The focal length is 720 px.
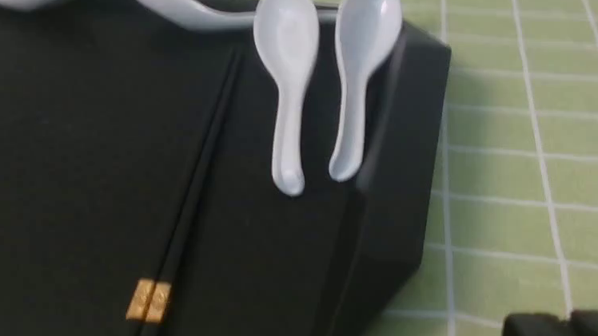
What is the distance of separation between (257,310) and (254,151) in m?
0.107

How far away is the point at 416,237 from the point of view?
29.8cm

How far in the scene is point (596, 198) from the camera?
1.170 feet

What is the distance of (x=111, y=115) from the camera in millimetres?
405

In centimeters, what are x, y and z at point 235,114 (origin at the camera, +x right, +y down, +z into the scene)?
(-3.6, -3.0, 40.8)

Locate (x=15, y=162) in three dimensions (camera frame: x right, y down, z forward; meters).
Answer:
(-0.147, -0.003, 0.371)

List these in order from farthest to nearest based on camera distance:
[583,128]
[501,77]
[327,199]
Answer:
[501,77] > [583,128] > [327,199]

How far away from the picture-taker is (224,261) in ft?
1.058

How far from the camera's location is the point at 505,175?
37.1 cm

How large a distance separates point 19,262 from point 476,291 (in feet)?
0.659

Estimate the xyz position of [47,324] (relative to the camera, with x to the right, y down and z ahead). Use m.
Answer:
(-0.103, 0.064, 0.293)

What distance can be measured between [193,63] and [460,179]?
0.180 meters

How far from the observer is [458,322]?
0.298m

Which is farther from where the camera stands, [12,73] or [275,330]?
[12,73]

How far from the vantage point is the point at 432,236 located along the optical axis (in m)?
0.337

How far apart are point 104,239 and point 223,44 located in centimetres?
18.1

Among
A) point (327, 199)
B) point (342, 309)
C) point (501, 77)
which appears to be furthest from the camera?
point (501, 77)

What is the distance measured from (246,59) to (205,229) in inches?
5.93

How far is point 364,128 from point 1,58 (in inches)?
9.17

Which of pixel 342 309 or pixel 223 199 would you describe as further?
pixel 223 199

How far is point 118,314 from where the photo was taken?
29.8 centimetres

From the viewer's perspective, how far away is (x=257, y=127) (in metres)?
0.398

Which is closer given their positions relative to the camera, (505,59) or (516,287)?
(516,287)
